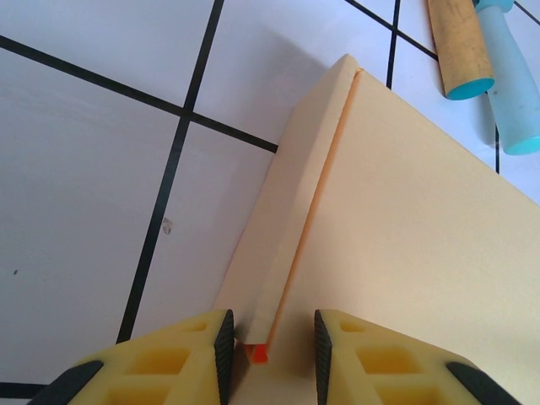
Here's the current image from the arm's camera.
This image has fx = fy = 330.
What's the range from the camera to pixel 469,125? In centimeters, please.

I'd say 21.3 centimeters.

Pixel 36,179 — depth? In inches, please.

Depth: 4.1 inches.

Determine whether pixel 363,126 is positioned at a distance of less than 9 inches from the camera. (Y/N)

Y

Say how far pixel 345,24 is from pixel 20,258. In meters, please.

About 0.179 meters.

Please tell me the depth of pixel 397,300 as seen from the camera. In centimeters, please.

It's 10.9 centimeters away.

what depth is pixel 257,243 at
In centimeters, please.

Depth: 11.0 centimeters.

